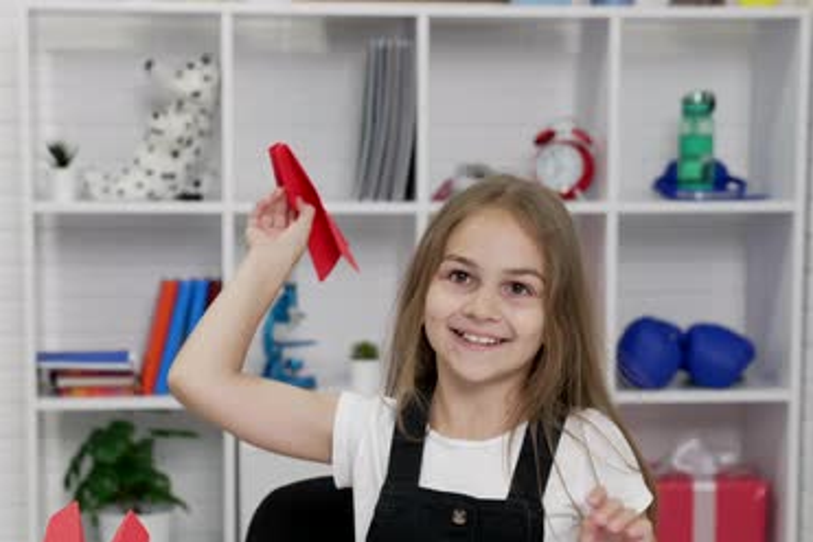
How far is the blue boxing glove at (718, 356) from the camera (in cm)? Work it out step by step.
Opposite edges: (682, 354), (756, 354)
True size: about 17.4 cm
Size in pixels = 756 - 682 = 74 px
Focal length: about 1690 px
Depth = focal length * true size / size in pixels = 1690 * 17.4 / 74 = 397.4 cm
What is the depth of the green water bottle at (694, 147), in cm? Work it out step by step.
Opposite edges: (698, 89), (694, 192)
True size: about 24.2 cm
Size in pixels = sqrt((698 - 694)^2 + (192 - 89)^2) = 103 px
Depth = focal length * true size / size in pixels = 1690 * 24.2 / 103 = 397.1 cm
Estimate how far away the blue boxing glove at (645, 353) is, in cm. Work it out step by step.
Opposite edges: (649, 315), (649, 389)
True size: about 17.3 cm
Size in pixels = 389 - 315 = 74 px
Depth = focal length * true size / size in pixels = 1690 * 17.3 / 74 = 395.1 cm
